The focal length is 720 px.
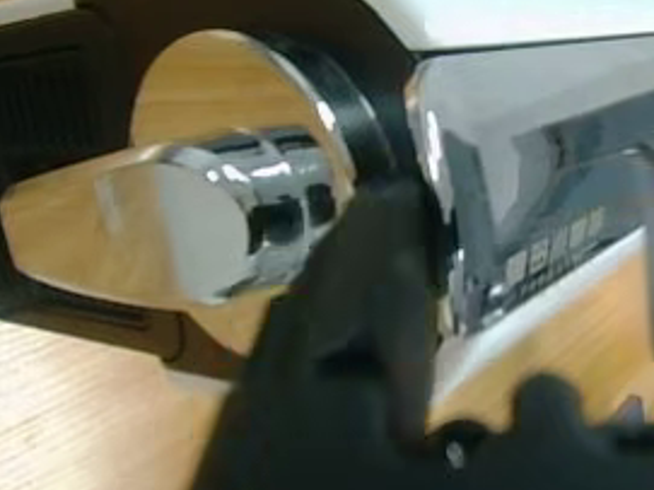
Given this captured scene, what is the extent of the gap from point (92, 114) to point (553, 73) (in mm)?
113

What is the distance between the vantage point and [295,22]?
0.443 ft

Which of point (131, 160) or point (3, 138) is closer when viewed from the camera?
point (131, 160)

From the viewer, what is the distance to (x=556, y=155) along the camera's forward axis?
0.130m

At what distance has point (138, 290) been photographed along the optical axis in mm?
144

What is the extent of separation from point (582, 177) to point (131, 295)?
3.47 inches

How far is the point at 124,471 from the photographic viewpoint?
32.9 cm

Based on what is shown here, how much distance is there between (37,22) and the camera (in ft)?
0.653

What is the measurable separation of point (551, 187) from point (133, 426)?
0.248m

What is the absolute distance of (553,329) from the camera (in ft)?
1.919

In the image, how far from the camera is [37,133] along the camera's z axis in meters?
0.213

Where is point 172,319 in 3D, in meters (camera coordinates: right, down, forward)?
(-0.036, 0.018, 0.193)

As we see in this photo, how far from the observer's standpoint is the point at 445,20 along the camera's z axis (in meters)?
0.119

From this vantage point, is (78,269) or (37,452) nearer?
(78,269)

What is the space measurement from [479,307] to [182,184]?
0.053 metres

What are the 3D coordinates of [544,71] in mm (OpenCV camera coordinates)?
(41, -34, 132)
